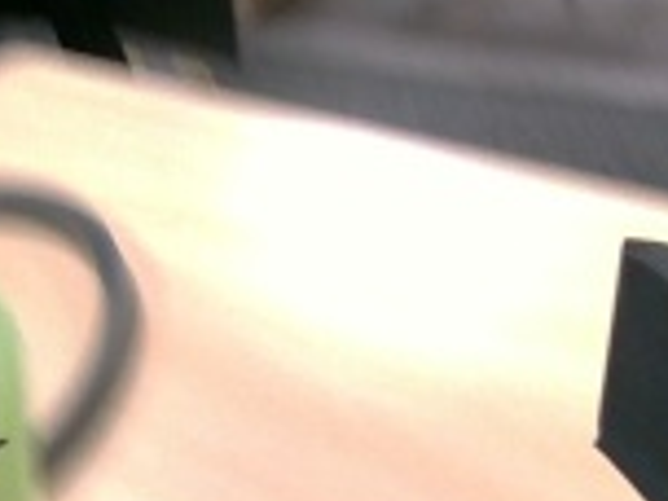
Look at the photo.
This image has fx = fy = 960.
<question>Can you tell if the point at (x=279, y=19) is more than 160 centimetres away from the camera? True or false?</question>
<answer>true</answer>
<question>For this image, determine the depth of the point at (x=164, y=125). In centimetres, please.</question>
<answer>About 59.2 centimetres.</answer>
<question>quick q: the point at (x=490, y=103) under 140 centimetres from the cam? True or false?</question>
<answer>false</answer>
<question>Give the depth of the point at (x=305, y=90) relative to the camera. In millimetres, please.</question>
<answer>Looks like 1844 millimetres.</answer>
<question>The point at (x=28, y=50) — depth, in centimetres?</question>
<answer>187.8 centimetres, roughly.</answer>
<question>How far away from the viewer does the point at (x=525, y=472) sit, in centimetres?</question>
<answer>Approximately 37.2 centimetres.</answer>
